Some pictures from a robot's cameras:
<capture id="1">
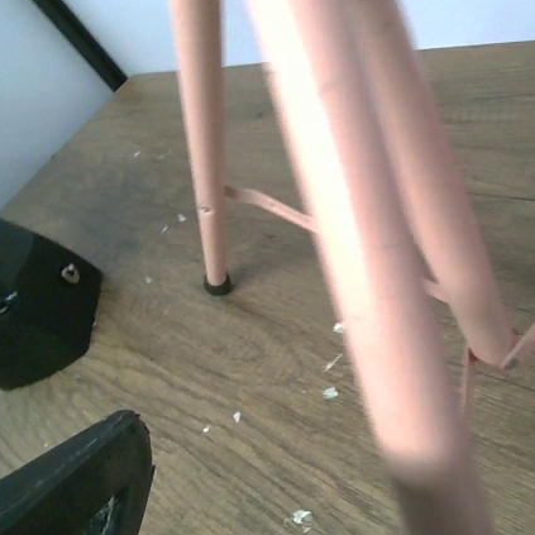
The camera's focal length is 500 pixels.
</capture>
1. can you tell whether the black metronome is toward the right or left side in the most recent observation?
Left.
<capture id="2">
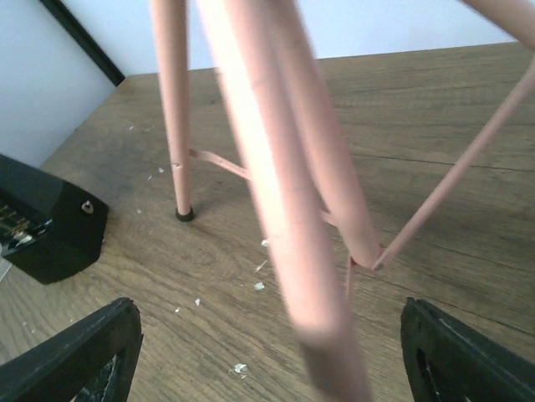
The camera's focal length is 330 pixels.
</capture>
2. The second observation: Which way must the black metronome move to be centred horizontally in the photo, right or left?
Right.
